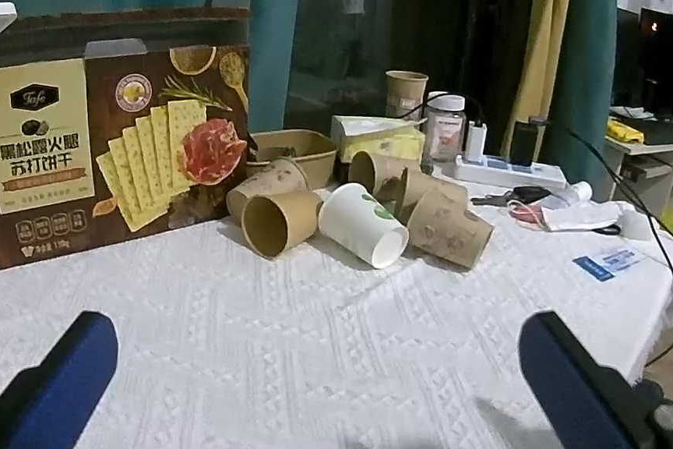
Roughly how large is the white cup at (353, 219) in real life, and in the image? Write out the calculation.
True span ≈ 10.0 cm
Opposite edges: (328, 197), (397, 258)
Span in the image = √((397 − 328)² + (258 − 197)²) = 92 px
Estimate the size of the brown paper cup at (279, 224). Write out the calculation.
True span ≈ 8.5 cm
Opposite edges: (242, 228), (317, 221)
Span in the image = √((317 − 242)² + (228 − 221)²) = 75 px
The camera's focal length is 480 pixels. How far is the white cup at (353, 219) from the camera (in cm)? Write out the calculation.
Depth = focal length × true span / span in the image = 480 × 10.0 / 92 = 52.2 cm
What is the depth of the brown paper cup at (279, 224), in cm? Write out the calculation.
Depth = focal length × true span / span in the image = 480 × 8.5 / 75 = 54.4 cm
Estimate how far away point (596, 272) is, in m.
0.503
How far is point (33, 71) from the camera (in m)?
0.395
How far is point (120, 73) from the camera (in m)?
0.452
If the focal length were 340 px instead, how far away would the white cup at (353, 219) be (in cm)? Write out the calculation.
Depth = focal length × true span / span in the image = 340 × 10.0 / 92 = 37.0 cm
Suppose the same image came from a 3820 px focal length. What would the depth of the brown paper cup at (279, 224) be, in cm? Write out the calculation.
Depth = focal length × true span / span in the image = 3820 × 8.5 / 75 = 432.9 cm
